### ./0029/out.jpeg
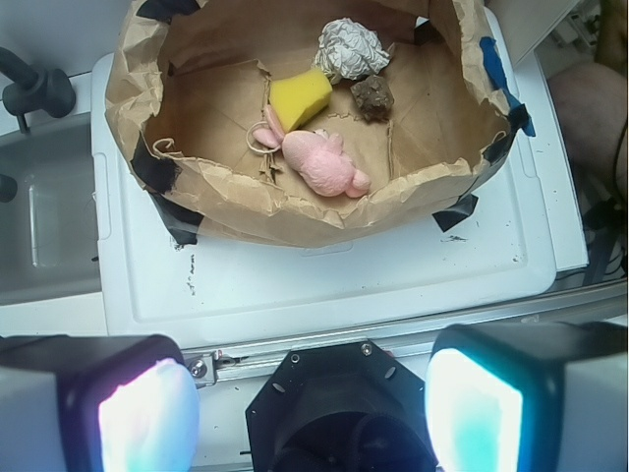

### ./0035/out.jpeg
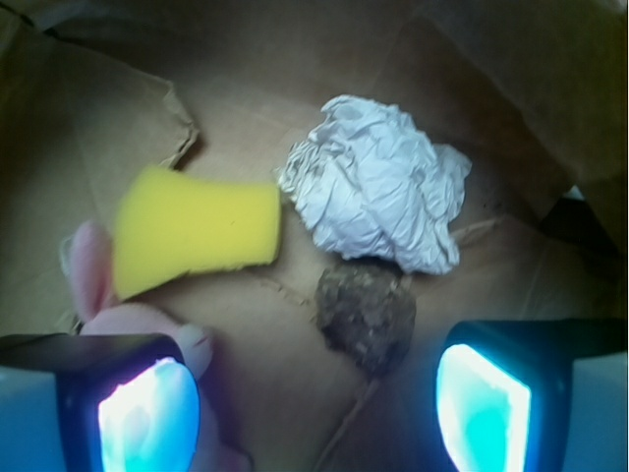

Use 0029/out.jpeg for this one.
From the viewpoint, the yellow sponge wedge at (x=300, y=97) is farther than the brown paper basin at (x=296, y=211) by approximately 10.7cm.
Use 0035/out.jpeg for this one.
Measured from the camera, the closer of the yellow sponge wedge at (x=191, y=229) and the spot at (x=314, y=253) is the yellow sponge wedge at (x=191, y=229).
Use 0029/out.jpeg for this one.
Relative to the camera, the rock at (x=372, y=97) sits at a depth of 26.7cm.
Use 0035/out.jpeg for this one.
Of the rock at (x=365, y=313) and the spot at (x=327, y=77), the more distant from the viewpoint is the spot at (x=327, y=77).
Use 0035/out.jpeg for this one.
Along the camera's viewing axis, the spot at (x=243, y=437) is 12.6cm out.
